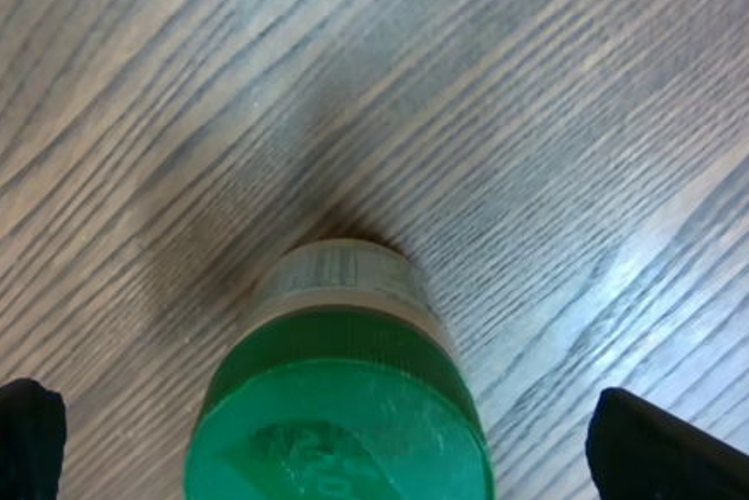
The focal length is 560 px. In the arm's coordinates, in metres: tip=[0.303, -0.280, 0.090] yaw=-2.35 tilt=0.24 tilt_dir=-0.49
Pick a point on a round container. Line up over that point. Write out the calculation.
Round container: at (339, 439)
Where the gripper would land: (318, 387)
Offset right in the image ≈ 0.004 m
Offset up in the image ≈ -0.010 m
Image right, in the arm's axes = (cos(yaw), sin(yaw)) = (cos(-2.35), sin(-2.35)) = (-0.703, -0.711)
Image up, in the arm's axes = (-sin(yaw), cos(yaw)) = (0.711, -0.703)
Move = offset right × image right + offset up × image up = 0.004 × (-0.703, -0.711) + (-0.010) × (0.711, -0.703) = (-0.010, 0.004) m
Goal = tip + move = (0.303, -0.280) + (-0.010, 0.004) = (0.293, -0.276) m
Length of the move = √((-0.010)² + 0.004²) = 0.011 m
Lined up before the move (within 0.02 m)? 0.011 < 0.02, so yes
